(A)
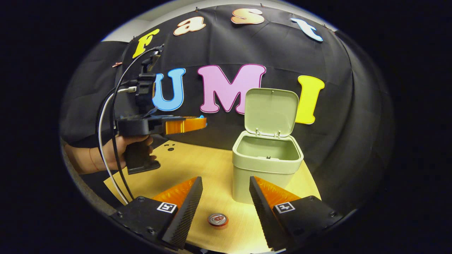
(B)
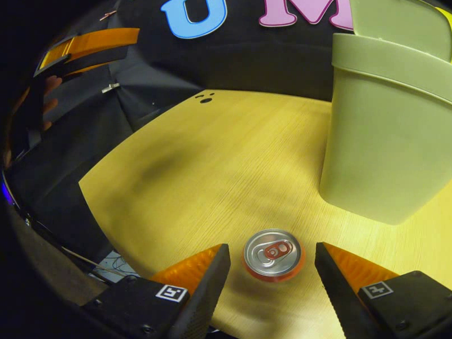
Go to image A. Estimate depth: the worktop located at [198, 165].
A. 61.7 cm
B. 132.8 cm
A
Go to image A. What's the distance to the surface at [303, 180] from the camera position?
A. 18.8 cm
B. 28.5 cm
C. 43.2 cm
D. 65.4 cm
C
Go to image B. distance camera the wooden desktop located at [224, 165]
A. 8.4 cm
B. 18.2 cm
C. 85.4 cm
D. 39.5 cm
D
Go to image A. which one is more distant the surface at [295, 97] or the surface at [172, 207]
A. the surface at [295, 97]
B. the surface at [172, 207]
A
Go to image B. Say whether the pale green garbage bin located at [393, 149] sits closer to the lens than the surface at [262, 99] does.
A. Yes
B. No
A
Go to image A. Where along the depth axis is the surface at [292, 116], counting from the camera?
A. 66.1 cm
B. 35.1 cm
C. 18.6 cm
B
